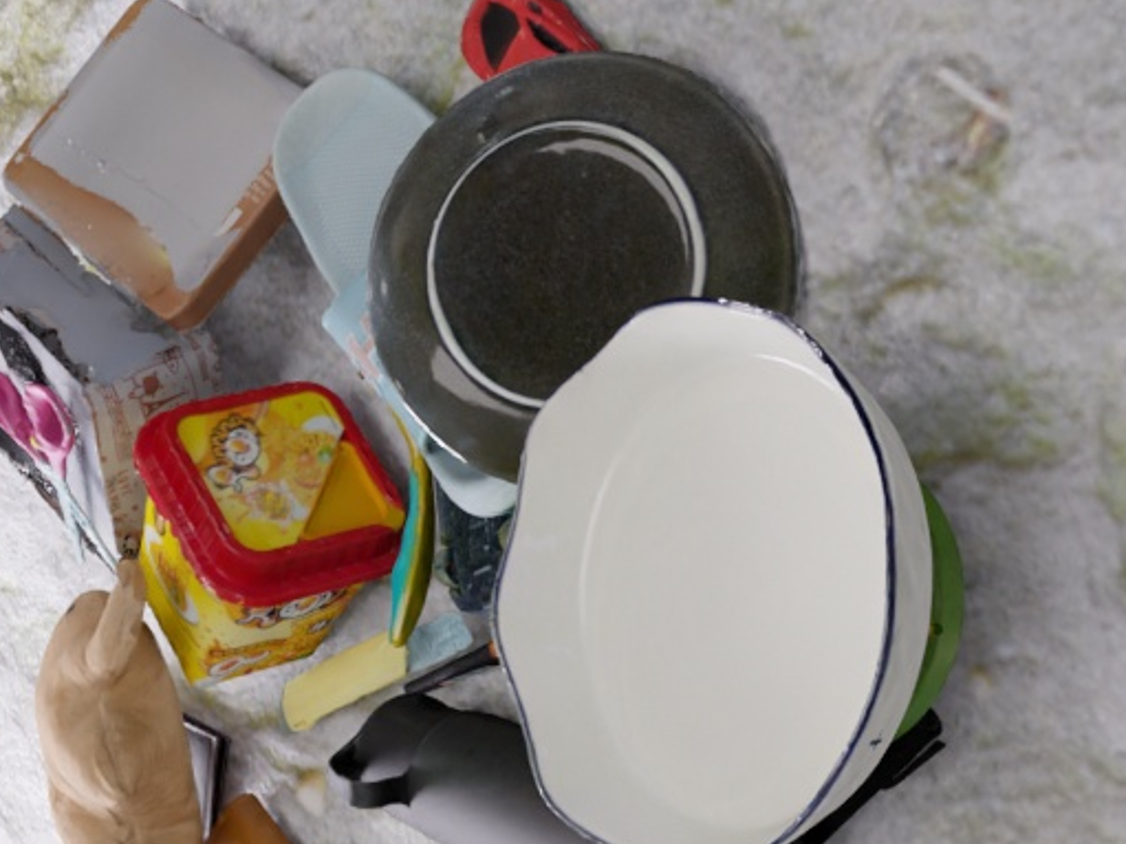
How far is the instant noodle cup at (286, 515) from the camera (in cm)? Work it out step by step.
Edges: (274, 384), (272, 667)
Actual size across the view ≈ 13.9 cm
Apparent size = √((274 − 272)² + (667 − 384)²) = 283 px
Focal length ≈ 2020 px
Distance from the camera = focal length × actual size / apparent size = 2020 × 13.9 / 283 = 99.2 cm
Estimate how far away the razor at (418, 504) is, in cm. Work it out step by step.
Edges: (400, 406), (404, 649)
Actual size across the view ≈ 11.2 cm
Apparent size = √((404 − 400)² + (649 − 406)²) = 243 px
Distance from the camera = focal length × actual size / apparent size = 2020 × 11.2 / 243 = 93.1 cm
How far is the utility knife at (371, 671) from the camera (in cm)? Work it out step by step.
Edges: (282, 708), (484, 625)
Actual size across the view ≈ 10.6 cm
Apparent size = √((484 − 282)² + (708 − 625)²) = 218 px
Distance from the camera = focal length × actual size / apparent size = 2020 × 10.6 / 218 = 98.2 cm
